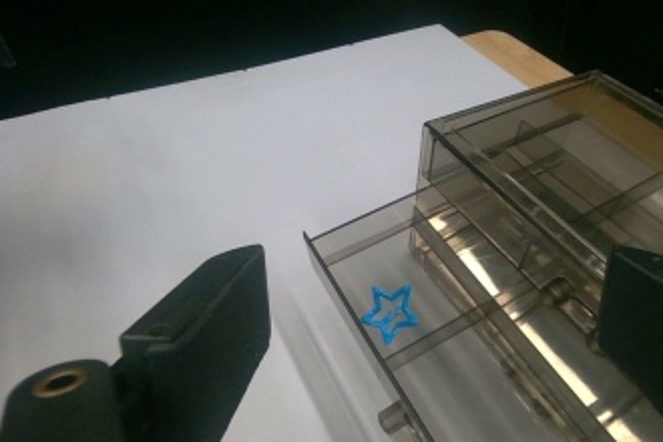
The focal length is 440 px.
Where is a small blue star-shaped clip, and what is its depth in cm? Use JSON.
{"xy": [398, 318], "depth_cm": 26.9}
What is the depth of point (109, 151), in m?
0.36
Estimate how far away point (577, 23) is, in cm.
129.9
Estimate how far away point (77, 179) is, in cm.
33.6
